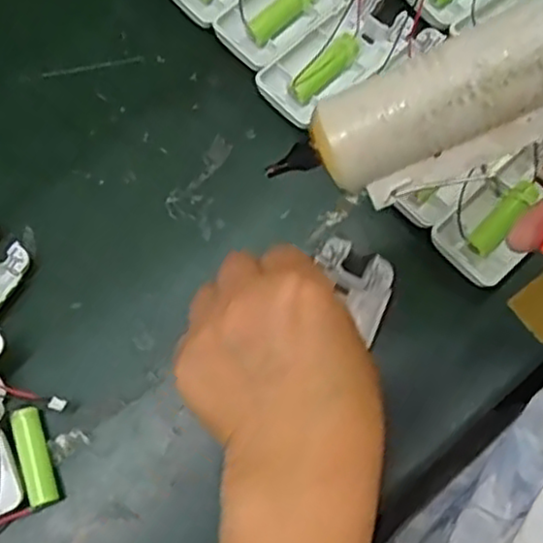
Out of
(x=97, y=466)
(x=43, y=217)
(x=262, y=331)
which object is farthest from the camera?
(x=43, y=217)

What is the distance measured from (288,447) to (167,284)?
0.487 ft

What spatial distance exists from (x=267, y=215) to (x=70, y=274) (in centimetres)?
11.4

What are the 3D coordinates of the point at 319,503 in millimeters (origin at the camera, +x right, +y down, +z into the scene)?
(18, 87, 265)

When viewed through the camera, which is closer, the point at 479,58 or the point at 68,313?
the point at 479,58

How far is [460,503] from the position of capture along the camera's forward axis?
40.9cm

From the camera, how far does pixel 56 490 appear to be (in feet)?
1.16

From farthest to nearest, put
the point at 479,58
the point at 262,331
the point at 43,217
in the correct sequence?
the point at 43,217 → the point at 262,331 → the point at 479,58

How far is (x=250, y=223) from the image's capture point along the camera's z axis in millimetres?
404

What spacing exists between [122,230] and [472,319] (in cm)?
20.0

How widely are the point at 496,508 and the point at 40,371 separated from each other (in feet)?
0.83

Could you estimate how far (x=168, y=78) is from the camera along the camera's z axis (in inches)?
16.94

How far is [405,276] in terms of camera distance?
1.290 ft

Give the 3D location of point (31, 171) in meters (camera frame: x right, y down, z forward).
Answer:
(-0.138, -0.058, 0.413)

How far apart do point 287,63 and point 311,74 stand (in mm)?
19

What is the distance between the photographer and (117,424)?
0.37 meters

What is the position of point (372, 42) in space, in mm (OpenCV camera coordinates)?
(61, -138, 434)

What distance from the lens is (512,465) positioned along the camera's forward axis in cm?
38.1

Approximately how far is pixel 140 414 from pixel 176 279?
76mm

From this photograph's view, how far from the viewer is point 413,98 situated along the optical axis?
0.27m

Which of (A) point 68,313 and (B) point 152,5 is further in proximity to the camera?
(B) point 152,5

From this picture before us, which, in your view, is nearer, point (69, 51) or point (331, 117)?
point (331, 117)

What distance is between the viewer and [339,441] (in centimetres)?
27.2
